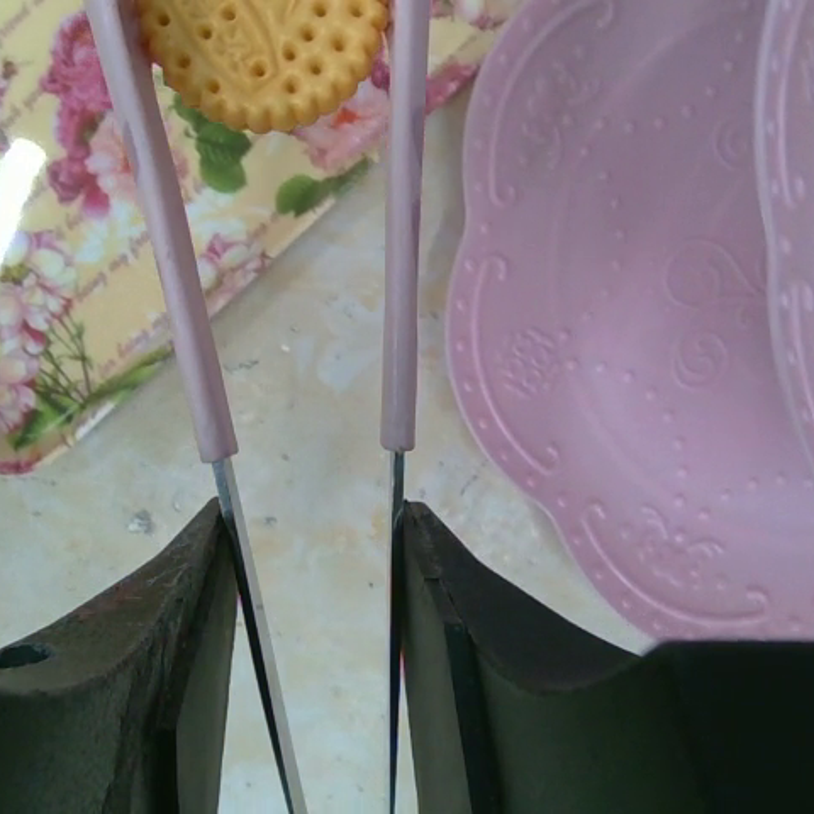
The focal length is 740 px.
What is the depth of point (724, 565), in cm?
24.6
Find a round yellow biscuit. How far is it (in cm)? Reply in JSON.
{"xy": [263, 60], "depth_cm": 13.1}
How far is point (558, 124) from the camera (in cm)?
23.4
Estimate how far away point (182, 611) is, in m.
0.090
